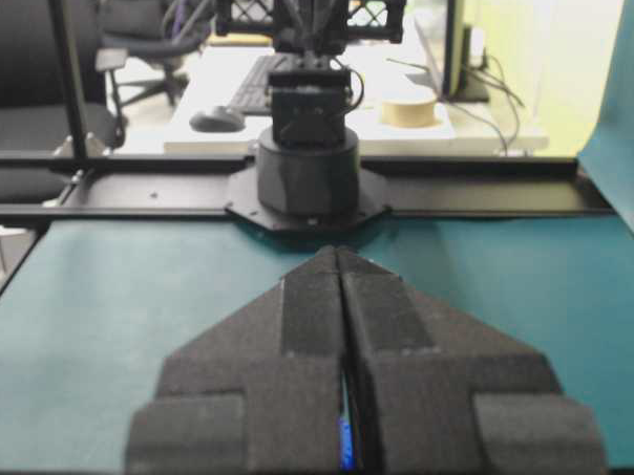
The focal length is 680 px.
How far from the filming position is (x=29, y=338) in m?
0.504

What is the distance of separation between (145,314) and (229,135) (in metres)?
0.493

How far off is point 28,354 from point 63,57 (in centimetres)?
36.4

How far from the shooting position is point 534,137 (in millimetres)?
1006

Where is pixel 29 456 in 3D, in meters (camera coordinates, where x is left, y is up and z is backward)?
(0.172, -0.131, -0.404)

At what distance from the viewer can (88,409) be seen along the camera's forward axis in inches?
17.35

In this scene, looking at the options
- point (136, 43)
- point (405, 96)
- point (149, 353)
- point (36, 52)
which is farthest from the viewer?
point (136, 43)

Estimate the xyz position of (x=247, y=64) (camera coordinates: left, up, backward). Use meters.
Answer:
(0.133, 0.330, -1.305)

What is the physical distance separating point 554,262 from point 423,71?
764 millimetres

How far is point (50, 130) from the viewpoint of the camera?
171.7cm

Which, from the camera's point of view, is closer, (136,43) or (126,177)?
(126,177)

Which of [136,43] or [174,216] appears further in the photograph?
[136,43]

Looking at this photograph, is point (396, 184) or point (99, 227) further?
point (396, 184)

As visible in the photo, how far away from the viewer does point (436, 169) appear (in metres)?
0.764

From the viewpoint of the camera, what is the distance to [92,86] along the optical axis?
6.108 feet

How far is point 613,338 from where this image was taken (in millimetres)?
502

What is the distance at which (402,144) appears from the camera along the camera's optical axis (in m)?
0.960

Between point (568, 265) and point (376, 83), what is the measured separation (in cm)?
70.1

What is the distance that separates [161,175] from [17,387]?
0.358 m

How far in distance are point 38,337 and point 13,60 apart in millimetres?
1509

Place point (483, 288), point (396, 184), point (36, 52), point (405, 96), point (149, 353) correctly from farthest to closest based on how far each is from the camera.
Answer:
point (36, 52), point (405, 96), point (396, 184), point (483, 288), point (149, 353)

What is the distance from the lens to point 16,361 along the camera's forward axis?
48.1 cm

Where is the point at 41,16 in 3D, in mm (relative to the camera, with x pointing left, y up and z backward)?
(709, 570, -1757)
